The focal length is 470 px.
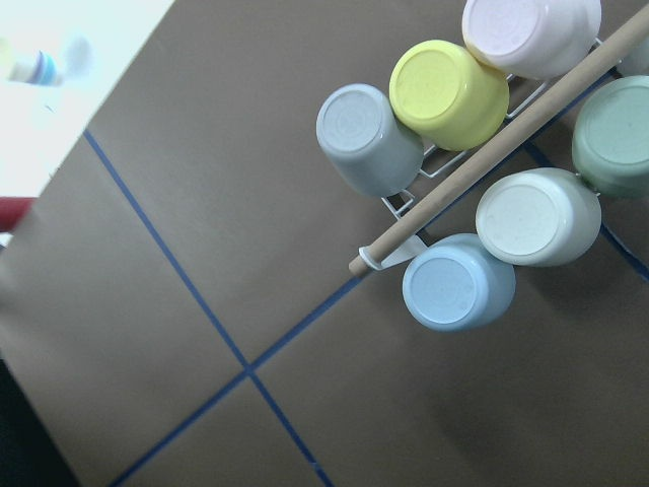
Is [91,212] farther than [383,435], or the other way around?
[91,212]

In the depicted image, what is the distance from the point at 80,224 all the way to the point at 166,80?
0.819 ft

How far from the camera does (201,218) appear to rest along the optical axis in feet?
1.938

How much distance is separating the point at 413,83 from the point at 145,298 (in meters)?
0.480

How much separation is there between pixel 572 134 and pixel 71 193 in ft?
2.109

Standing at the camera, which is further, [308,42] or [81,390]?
[81,390]

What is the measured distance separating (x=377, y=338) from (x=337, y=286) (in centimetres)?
7.1

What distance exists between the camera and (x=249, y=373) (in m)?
0.580

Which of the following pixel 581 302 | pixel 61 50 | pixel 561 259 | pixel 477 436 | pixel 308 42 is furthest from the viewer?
pixel 61 50

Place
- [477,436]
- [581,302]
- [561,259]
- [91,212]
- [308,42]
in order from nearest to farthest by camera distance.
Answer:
1. [561,259]
2. [581,302]
3. [477,436]
4. [308,42]
5. [91,212]

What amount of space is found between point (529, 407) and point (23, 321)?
0.742 m

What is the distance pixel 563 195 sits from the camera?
28.1 cm

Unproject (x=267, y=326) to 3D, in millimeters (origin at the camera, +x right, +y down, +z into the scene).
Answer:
(-69, 96, 564)

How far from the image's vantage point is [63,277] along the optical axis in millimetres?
704

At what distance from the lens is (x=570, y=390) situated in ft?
1.427

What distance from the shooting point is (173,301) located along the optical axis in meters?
0.620

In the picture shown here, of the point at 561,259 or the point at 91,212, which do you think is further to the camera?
the point at 91,212

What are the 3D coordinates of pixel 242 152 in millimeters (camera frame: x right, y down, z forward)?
(-97, -111, 558)

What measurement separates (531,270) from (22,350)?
76.7 centimetres

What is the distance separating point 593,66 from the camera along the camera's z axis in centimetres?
25.7

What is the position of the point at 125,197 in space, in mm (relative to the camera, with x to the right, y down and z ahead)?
(-271, -66, 639)

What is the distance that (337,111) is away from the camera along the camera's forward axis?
1.111ft

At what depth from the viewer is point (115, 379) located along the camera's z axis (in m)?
0.678
